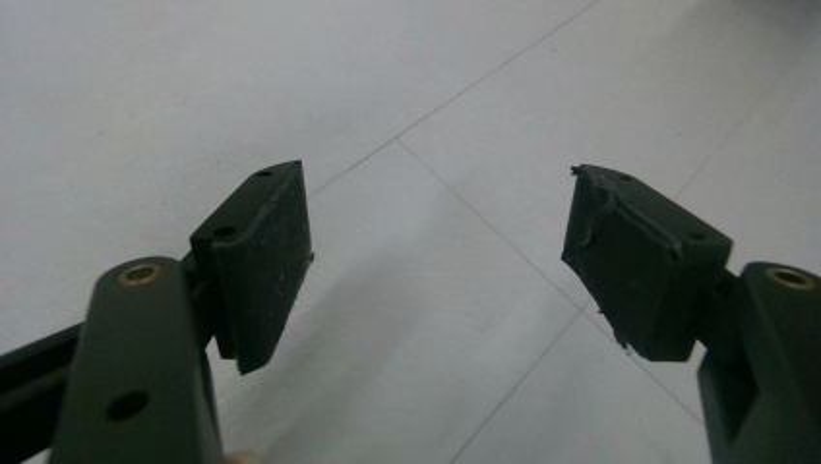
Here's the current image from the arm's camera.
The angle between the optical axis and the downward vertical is 27 deg.
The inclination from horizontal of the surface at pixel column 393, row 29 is 0 deg.
